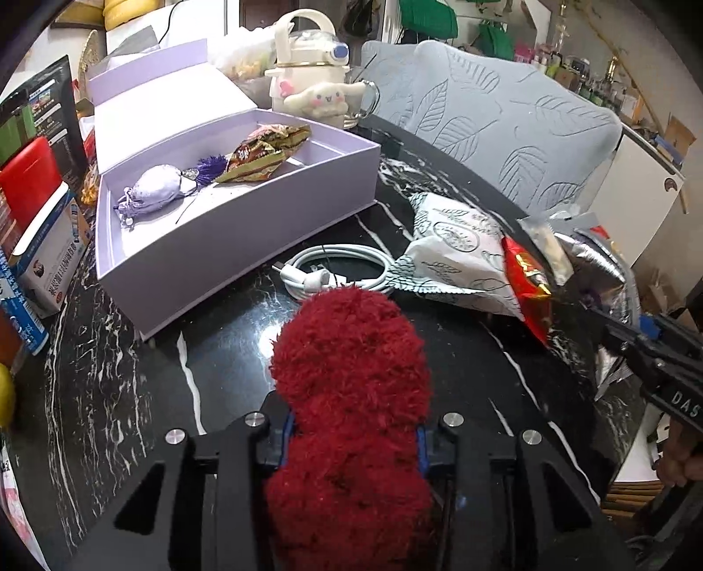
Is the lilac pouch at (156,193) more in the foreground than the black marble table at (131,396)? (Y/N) N.
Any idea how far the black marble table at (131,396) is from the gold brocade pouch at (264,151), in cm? Roughly 23 centimetres in a straight line.
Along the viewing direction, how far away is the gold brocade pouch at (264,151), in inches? Close to 9 inches.
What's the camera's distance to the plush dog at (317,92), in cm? Its depth is about 24 centimetres.
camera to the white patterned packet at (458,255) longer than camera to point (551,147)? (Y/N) N.
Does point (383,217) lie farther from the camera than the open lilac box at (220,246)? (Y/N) Y.
